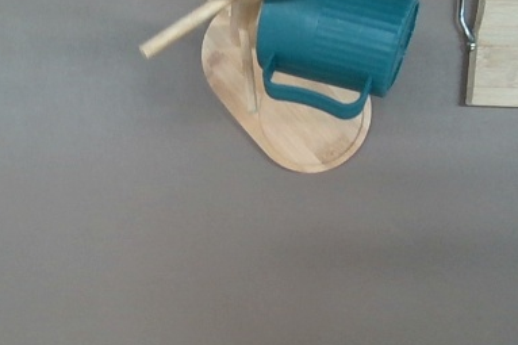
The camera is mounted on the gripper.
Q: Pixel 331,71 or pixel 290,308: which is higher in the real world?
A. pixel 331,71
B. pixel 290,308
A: A
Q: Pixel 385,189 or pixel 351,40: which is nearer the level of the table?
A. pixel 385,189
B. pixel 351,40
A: A
